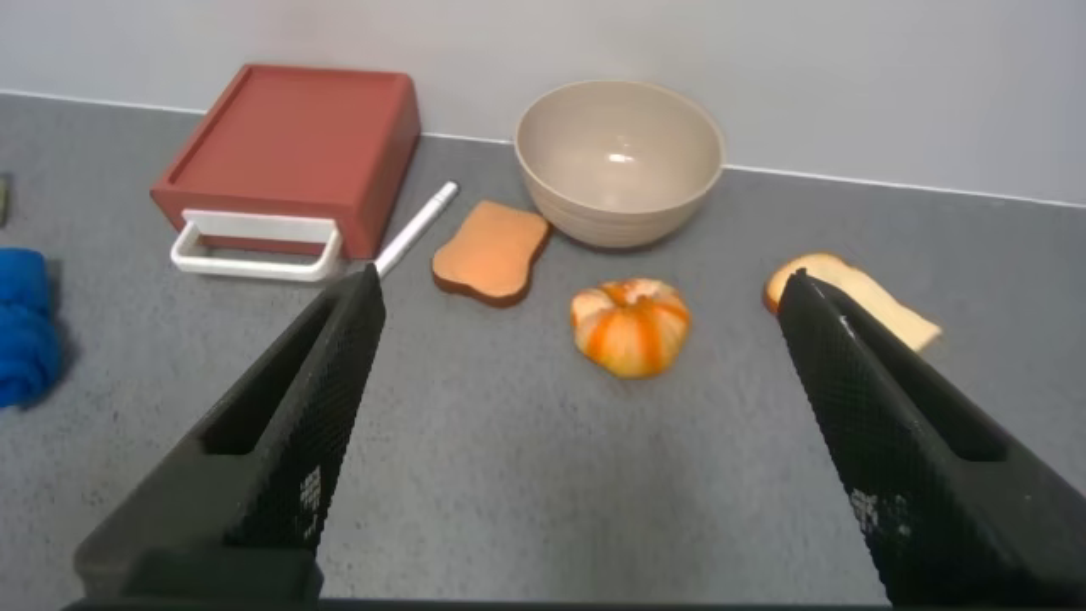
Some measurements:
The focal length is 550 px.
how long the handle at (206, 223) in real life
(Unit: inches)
6.1 in
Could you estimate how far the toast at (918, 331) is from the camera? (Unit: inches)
19.2 in
